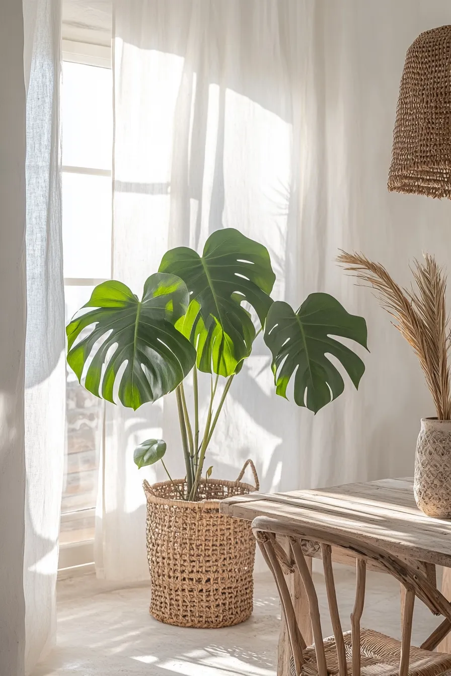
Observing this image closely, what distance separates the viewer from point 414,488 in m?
1.91

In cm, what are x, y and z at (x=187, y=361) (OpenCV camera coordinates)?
(-11, 7, 227)

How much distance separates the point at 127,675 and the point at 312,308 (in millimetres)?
1273

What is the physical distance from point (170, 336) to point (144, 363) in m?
0.11

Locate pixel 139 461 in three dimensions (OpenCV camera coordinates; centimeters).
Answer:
(-29, 42, 267)

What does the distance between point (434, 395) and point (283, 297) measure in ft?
5.33

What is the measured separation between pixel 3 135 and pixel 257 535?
3.67 ft

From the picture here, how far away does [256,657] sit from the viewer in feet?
8.26

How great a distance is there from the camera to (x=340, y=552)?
1878mm

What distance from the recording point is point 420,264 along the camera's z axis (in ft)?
11.4

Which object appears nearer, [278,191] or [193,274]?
[193,274]

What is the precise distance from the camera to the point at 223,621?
2748 millimetres

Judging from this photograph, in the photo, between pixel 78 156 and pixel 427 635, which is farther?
pixel 78 156

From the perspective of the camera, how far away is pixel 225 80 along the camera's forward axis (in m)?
3.23

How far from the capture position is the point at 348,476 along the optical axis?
3514 mm

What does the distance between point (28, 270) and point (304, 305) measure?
0.90m

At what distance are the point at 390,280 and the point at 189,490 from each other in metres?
1.30

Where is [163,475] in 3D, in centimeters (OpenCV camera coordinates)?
(-25, 55, 315)

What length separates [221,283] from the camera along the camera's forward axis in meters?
2.55

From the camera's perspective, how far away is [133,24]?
304 cm
